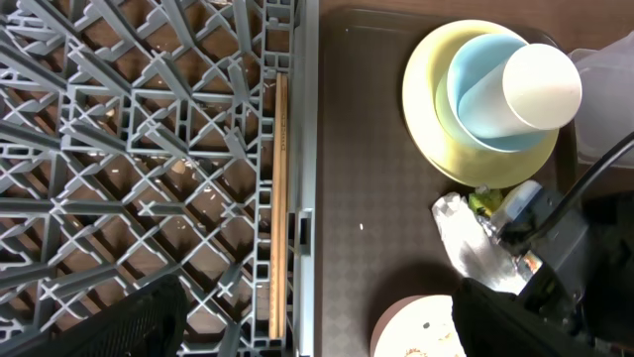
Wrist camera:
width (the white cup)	2.6 in.
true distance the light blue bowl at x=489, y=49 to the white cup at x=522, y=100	3.2 in.
